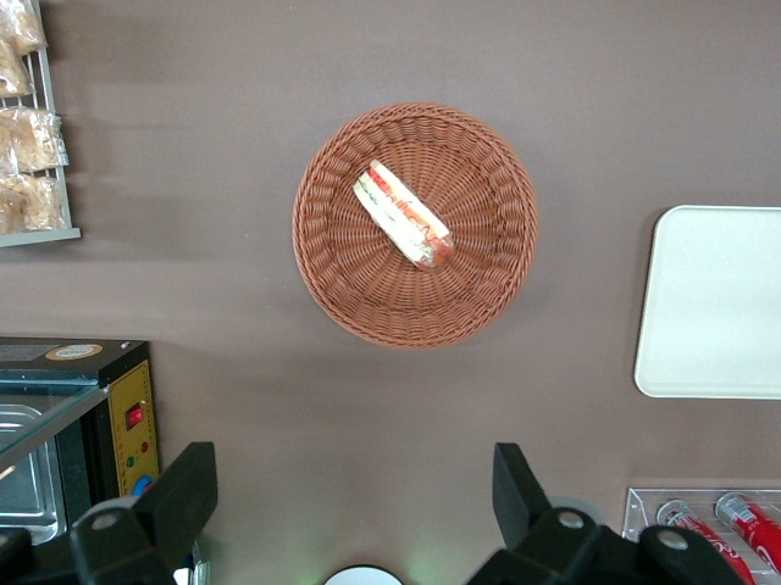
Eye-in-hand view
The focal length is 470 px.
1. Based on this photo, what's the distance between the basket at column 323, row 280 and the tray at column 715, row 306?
52.7 centimetres
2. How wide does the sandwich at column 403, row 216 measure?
5.2 centimetres
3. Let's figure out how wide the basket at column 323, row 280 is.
29.1 centimetres
